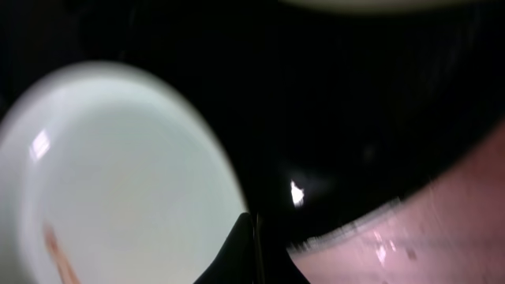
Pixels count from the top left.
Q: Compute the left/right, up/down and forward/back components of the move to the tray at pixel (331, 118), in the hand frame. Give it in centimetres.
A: right 3.7 centimetres, up 3.2 centimetres, forward 3.7 centimetres
